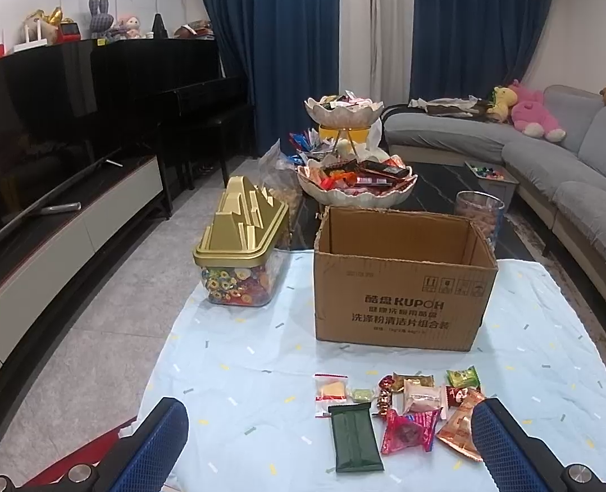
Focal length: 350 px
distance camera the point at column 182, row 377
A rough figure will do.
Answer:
Around 447 millimeters.
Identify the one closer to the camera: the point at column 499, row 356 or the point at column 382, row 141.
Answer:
The point at column 499, row 356.
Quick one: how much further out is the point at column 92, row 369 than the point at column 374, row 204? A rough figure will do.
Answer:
Around 268 millimeters.
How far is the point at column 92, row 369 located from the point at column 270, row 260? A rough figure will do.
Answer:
Around 879 millimeters.
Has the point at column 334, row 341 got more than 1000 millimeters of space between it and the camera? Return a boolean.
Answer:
False
